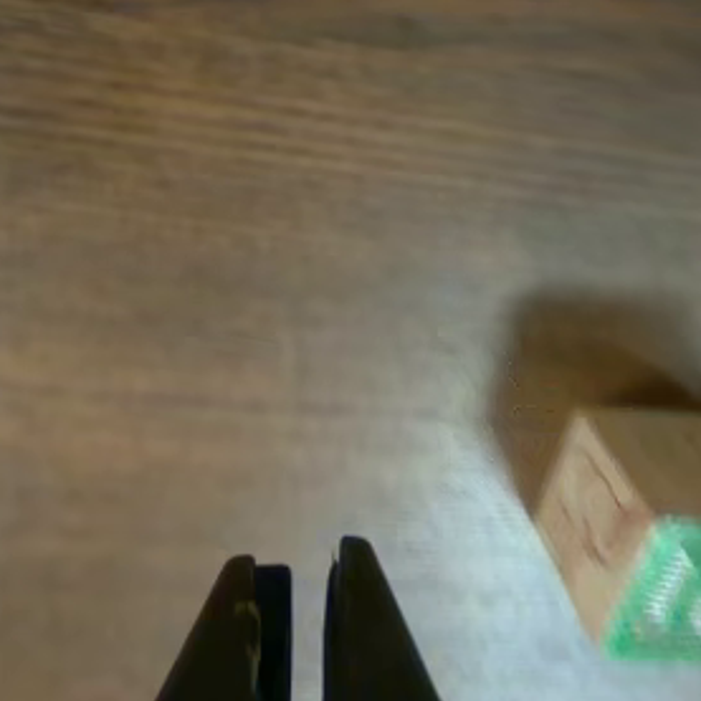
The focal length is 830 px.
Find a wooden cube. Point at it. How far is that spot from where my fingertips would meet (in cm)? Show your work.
Where the fingertips would meet: pixel (271, 598), depth ≈ 9.5 cm
Wooden cube: pixel (684, 535), depth ≈ 12.7 cm
Forward = object depth − fingertip depth = 12.7 − 9.5 = 3.2 cm
Right of the fingertips ≈ 6.4 cm
Down from the fingertips ≈ 0.2 cm
Straight-line distance = √(forward² + right² + down²) = √(3.2² + 6.4² + 0.2²) = 7.2 cm
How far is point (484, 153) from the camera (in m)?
0.123
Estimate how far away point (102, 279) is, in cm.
12.8
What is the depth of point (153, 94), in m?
0.115
